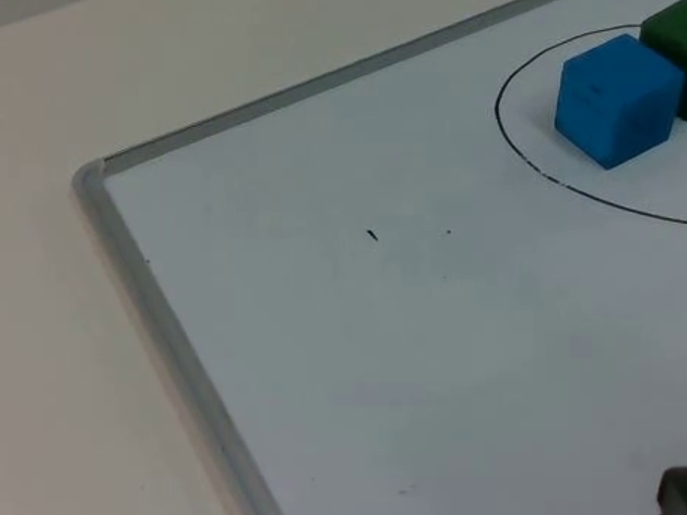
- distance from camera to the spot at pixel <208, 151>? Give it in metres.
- 0.589 metres
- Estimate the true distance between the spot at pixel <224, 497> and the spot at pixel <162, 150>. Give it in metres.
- 0.254 metres
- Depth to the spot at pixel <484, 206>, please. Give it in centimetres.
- 53.7 centimetres
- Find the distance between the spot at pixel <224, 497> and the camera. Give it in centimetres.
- 42.4 centimetres
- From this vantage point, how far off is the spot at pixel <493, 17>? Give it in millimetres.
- 665 millimetres
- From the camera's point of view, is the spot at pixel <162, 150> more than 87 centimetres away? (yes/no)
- no
